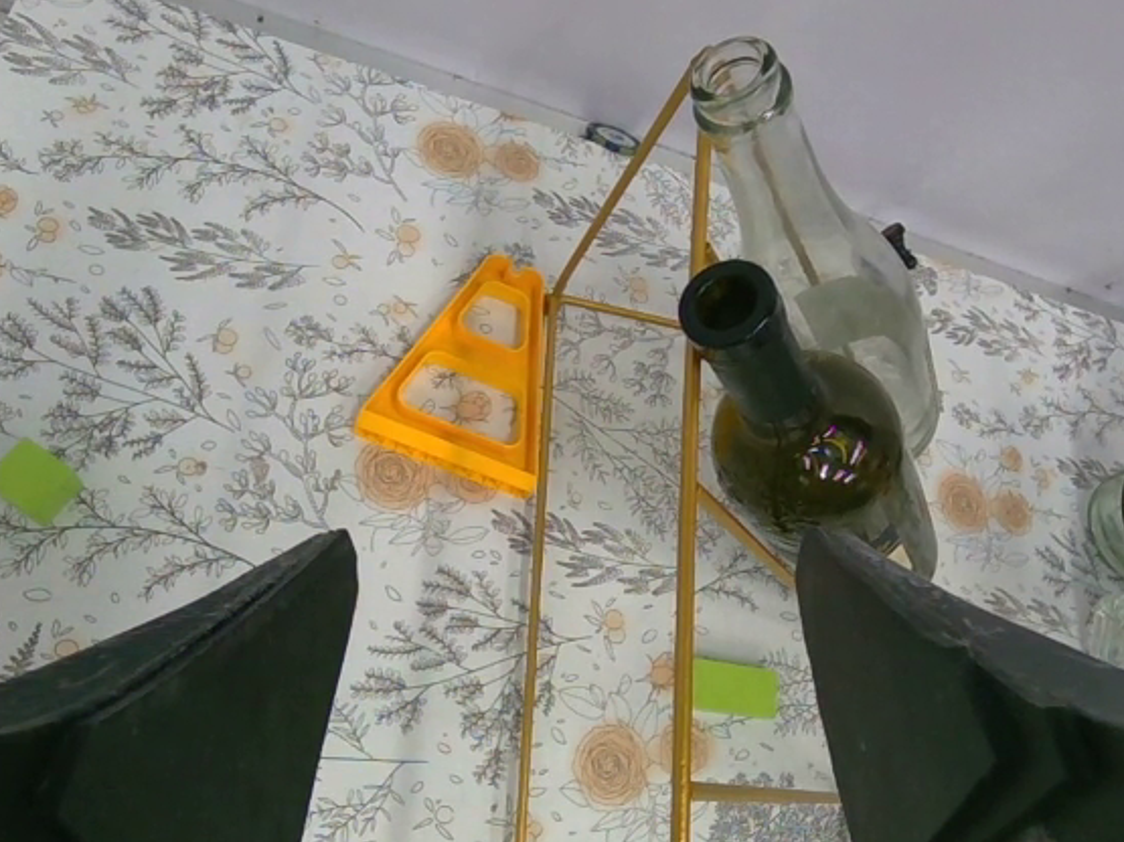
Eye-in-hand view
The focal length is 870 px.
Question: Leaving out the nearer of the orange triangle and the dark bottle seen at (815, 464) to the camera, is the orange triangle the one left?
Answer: yes

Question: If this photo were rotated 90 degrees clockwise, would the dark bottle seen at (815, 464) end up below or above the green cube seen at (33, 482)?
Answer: below

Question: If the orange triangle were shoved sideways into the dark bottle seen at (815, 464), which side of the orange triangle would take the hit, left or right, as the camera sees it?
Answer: right

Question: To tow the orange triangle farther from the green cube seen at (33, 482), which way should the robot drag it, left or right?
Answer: right

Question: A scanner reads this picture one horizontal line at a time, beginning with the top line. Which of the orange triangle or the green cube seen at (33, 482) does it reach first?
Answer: the orange triangle

